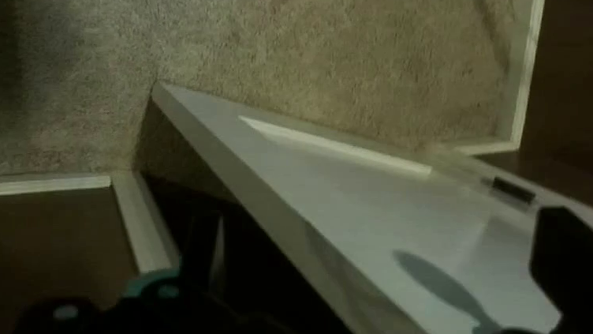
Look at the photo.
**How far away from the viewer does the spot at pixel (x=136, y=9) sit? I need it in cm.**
101 centimetres.

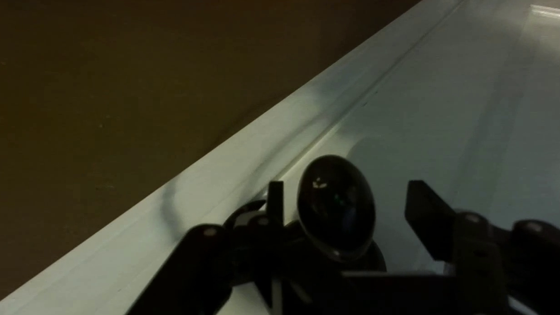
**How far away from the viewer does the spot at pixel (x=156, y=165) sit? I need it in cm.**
28 centimetres.

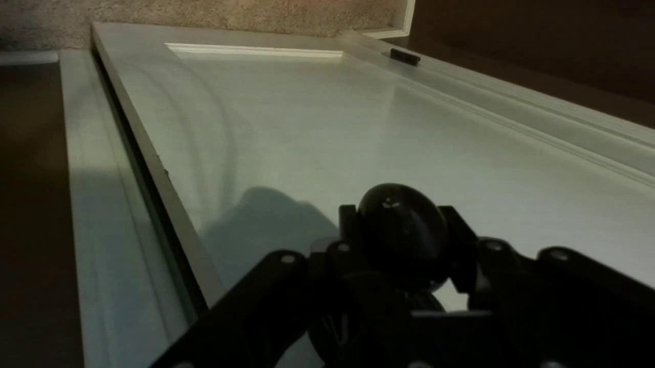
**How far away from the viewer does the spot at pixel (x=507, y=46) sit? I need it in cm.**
89 centimetres.

